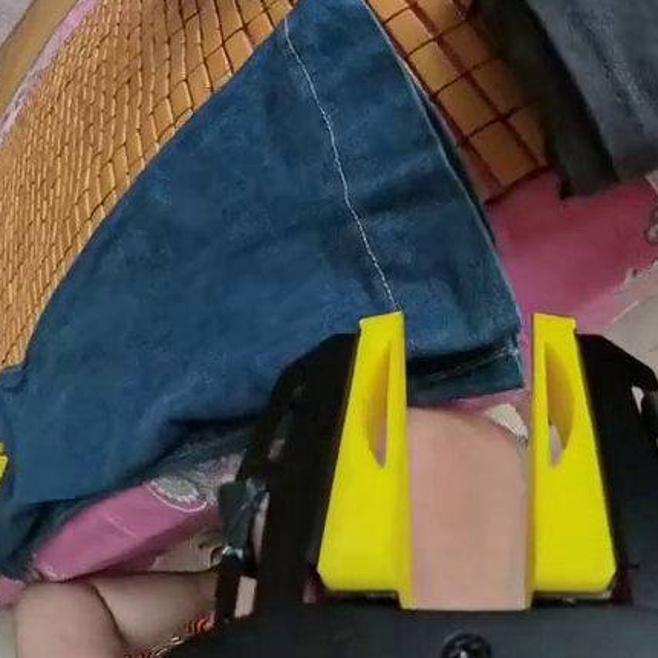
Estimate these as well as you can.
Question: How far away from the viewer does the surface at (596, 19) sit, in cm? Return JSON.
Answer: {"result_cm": 9.9}

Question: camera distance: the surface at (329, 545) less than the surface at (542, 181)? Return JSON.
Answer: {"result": true}

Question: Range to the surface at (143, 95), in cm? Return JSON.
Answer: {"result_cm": 38.6}

